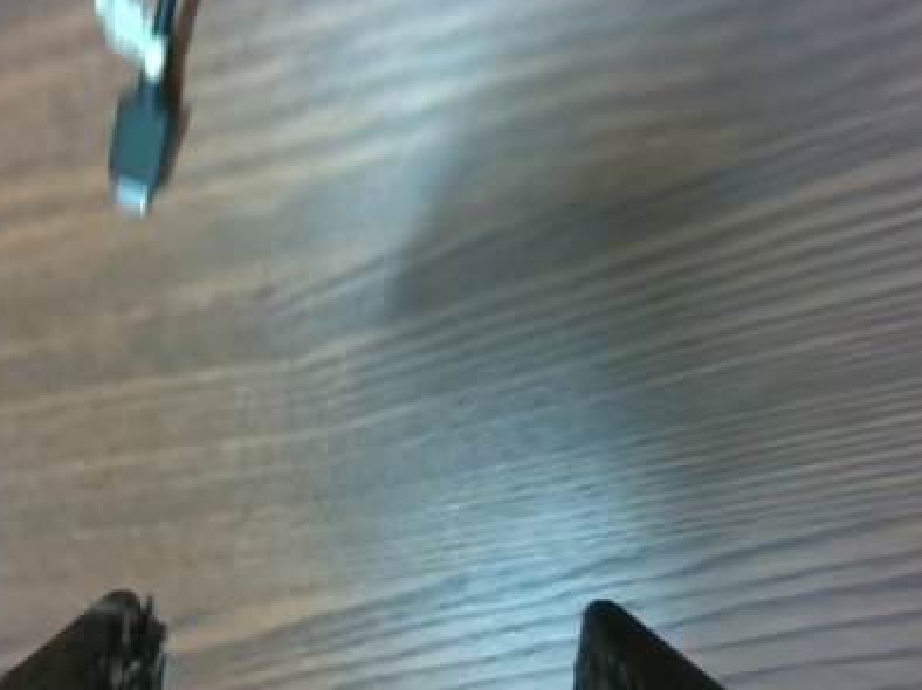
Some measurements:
how do i move the hand so it points straight at the plug at [146, 115], left/right and up/down
Give it in meters. Roughly is fine. Count right and up as positive.
-0.05, +0.05

How far forward of the tool tip is the plug at [146, 115], along the tool axis? Give it in meters. Roughly is fine.
0.10

